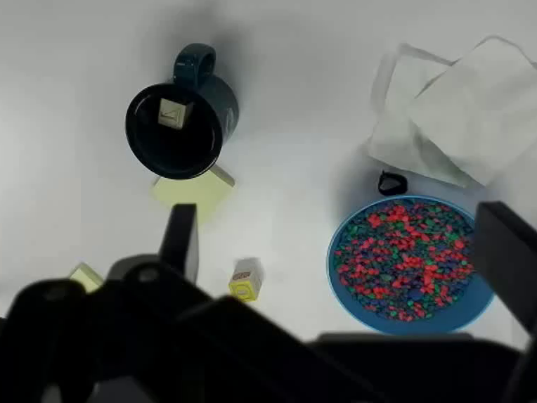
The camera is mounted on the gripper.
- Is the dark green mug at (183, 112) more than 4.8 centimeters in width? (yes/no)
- yes
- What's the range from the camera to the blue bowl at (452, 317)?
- 57 centimeters
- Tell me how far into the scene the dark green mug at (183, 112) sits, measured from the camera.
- 52 centimeters
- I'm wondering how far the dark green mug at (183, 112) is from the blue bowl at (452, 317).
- 37 centimeters
